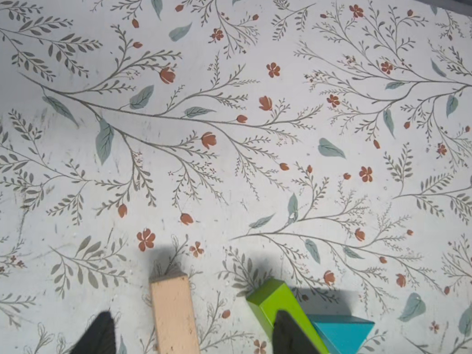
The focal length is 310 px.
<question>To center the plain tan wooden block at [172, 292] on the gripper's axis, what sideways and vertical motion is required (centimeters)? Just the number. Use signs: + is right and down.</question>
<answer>(-1.5, 10.2)</answer>
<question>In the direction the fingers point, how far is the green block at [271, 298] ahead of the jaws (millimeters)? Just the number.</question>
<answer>102</answer>
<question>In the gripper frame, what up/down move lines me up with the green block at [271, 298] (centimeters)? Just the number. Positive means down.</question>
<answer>11.4</answer>
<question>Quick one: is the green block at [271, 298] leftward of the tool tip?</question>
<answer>no</answer>
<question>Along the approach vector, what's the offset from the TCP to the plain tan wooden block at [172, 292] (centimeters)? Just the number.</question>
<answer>9.7</answer>
